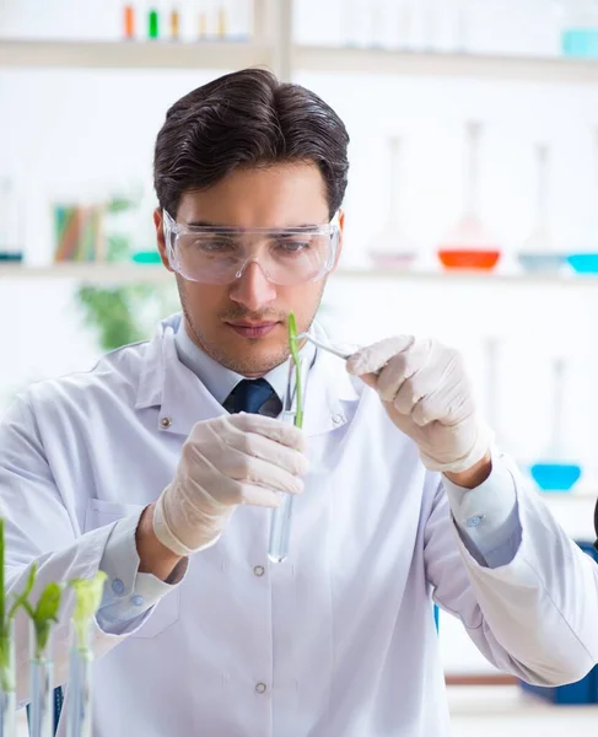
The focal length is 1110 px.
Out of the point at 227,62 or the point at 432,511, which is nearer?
the point at 432,511

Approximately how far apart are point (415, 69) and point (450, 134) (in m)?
0.91

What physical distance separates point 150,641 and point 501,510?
0.58 m

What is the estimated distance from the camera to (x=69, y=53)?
2.82m

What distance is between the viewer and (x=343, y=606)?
1764mm

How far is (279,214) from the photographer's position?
1.65 metres

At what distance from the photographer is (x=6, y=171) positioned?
3.36 metres

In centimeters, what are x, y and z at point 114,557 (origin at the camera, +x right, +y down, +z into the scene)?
(-23, 24, 139)

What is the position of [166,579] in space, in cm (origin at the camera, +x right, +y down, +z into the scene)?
(-17, 27, 141)

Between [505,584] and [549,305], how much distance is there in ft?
8.26

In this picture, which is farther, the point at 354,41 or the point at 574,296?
the point at 574,296

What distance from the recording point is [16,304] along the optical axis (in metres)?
3.91

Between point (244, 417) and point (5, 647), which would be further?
point (244, 417)

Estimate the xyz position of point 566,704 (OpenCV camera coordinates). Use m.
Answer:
(0.65, 0.82, 2.70)

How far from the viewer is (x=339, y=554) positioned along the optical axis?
1.79 meters

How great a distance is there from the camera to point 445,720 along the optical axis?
1786mm

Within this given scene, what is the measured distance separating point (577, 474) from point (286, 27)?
4.57ft

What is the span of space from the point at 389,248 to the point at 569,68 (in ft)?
2.29

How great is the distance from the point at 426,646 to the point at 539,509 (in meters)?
0.35

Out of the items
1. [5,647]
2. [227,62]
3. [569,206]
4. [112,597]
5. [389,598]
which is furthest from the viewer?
[569,206]

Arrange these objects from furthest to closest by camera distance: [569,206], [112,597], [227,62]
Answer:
[569,206]
[227,62]
[112,597]

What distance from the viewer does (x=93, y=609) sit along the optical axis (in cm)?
102

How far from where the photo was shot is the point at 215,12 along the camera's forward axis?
2922mm
